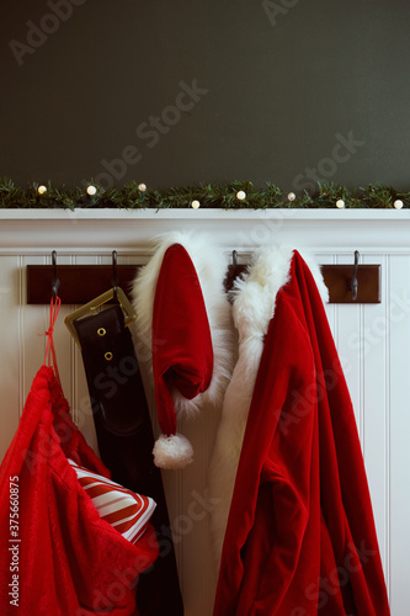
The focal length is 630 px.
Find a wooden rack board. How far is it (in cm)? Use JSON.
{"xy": [101, 282], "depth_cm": 114.3}
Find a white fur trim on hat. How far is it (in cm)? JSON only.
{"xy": [213, 304], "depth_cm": 109.2}
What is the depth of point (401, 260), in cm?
118.4
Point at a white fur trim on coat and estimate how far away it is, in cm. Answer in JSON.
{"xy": [245, 371], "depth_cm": 105.3}
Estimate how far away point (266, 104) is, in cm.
118.2
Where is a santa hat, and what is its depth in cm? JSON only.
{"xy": [182, 335], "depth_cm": 102.8}
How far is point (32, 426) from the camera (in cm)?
100.7
